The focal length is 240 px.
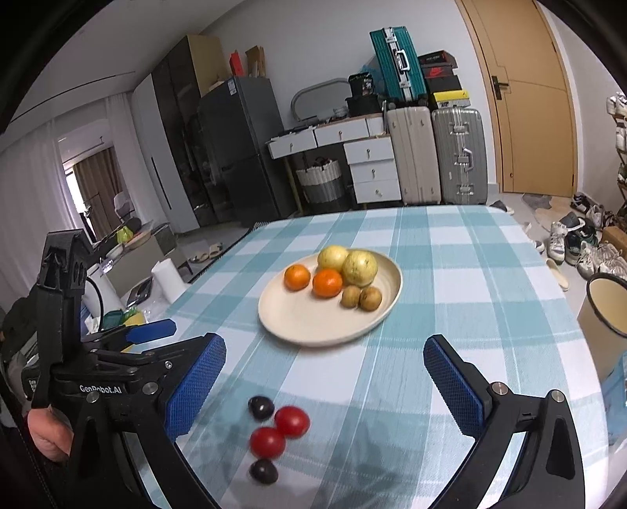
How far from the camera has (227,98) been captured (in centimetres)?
166.5

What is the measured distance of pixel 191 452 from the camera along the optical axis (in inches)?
7.00

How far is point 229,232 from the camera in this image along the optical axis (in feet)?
8.458

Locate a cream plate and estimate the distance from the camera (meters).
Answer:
(314, 325), 0.317 meters

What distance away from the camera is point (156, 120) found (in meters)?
2.144

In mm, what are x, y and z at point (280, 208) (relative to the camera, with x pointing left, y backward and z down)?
(420, -2201, -590)

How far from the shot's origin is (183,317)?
41.8 centimetres

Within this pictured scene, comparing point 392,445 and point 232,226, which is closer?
point 392,445

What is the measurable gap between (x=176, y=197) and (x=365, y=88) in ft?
9.094

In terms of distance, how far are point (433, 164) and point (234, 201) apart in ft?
6.382

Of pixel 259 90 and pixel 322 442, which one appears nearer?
pixel 322 442

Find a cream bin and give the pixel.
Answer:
(606, 309)

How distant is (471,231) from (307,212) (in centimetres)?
190.9

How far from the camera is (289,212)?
7.506 ft

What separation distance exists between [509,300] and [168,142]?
11.596 feet

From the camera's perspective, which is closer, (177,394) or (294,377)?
(177,394)

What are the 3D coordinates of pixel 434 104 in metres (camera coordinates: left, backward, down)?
(-0.799, -1.306, -1.212)

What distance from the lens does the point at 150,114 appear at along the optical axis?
2.103 meters

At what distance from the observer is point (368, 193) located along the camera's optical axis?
1.831m
